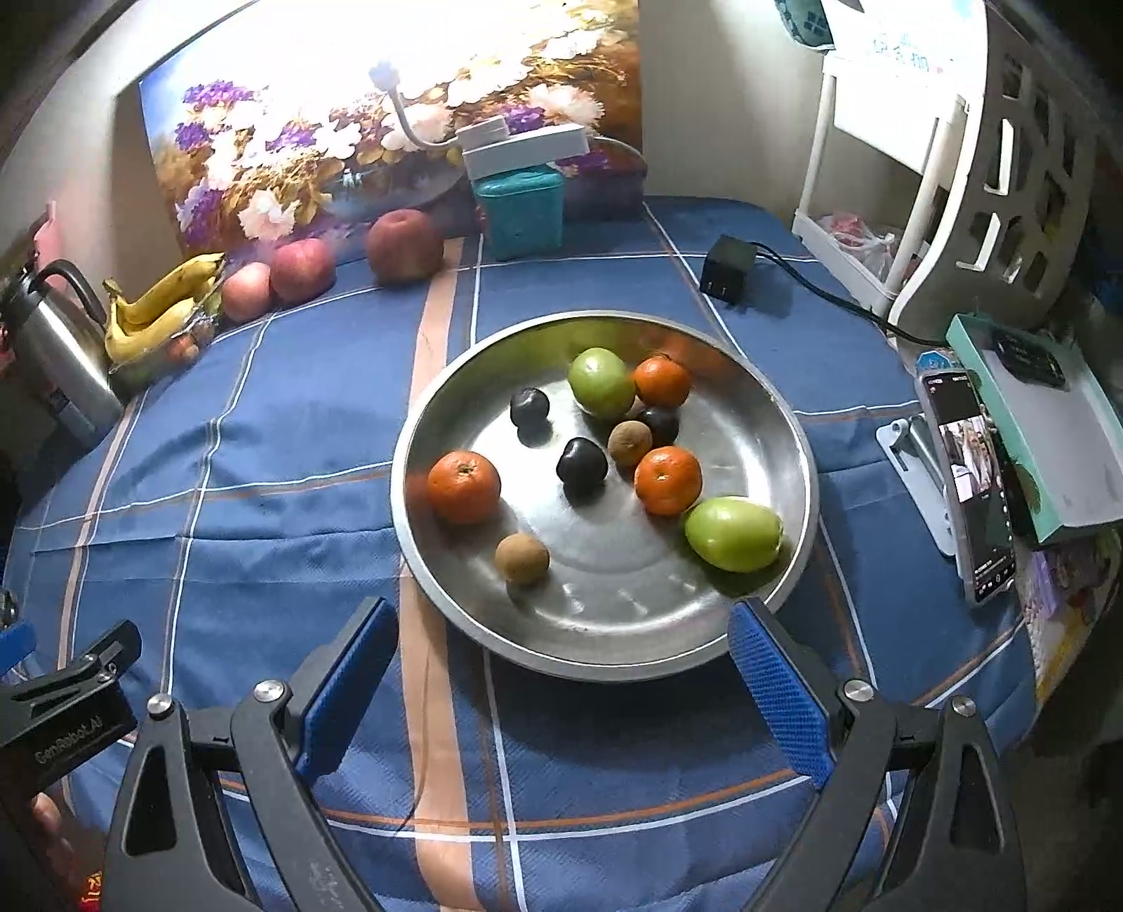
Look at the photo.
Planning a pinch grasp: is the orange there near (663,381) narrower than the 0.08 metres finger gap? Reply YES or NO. YES
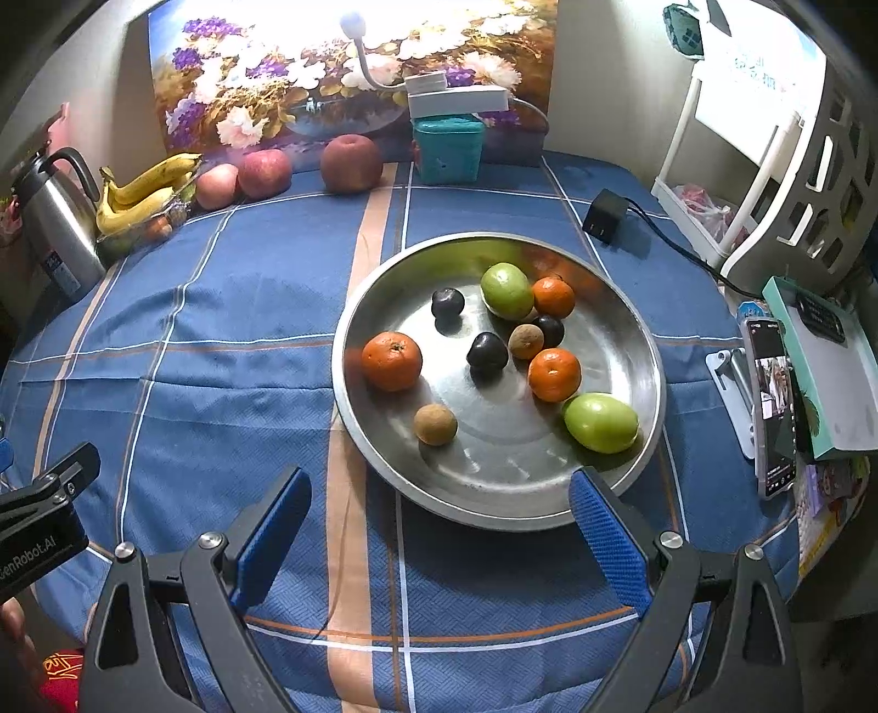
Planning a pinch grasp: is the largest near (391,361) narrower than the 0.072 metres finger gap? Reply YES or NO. YES
